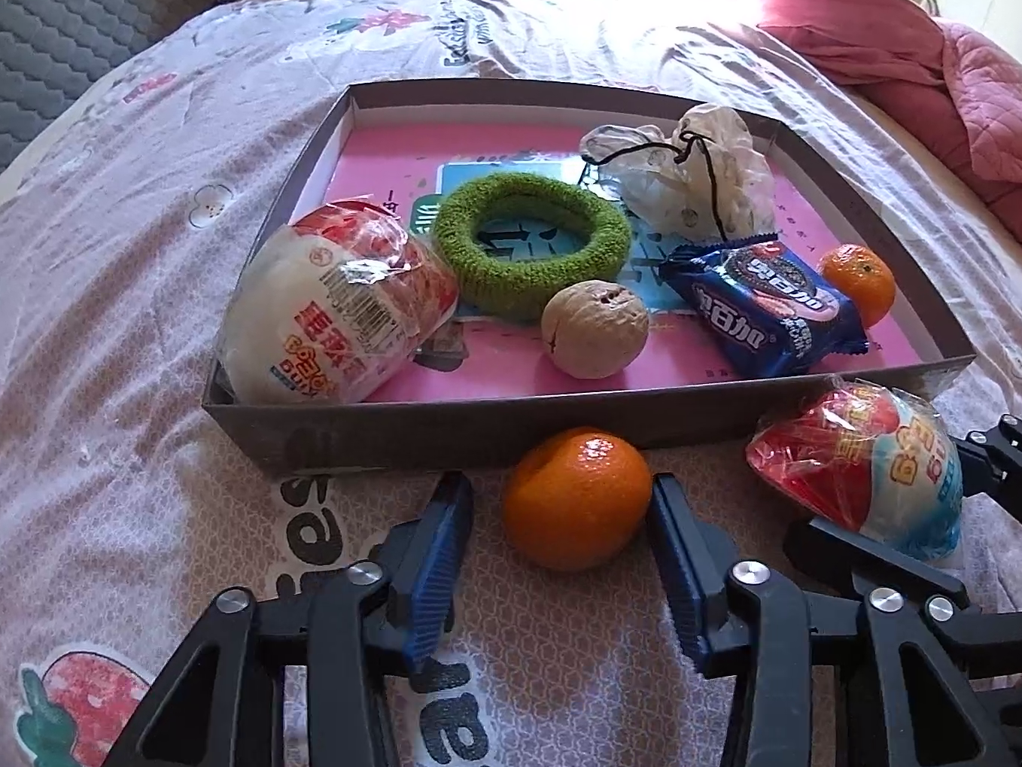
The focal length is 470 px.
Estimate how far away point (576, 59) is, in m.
0.360
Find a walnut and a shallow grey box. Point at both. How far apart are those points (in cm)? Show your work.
Walnut: pixel (592, 329), depth ~ 13.4 cm
Shallow grey box: pixel (436, 427), depth ~ 11.1 cm
Offset in the image plane ~ 4.7 cm
Depth offset = 13.4 - 11.1 = 2.3 cm
Total distance = sqrt(offset in the image plane**2 + depth offset**2) = sqrt(4.7**2 + 2.3**2) = 5.2 cm
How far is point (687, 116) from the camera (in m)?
0.199
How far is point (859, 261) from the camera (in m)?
0.173
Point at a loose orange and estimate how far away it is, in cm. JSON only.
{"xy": [574, 498], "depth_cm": 10.1}
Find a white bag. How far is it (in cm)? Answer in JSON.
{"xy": [690, 178], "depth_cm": 18.7}
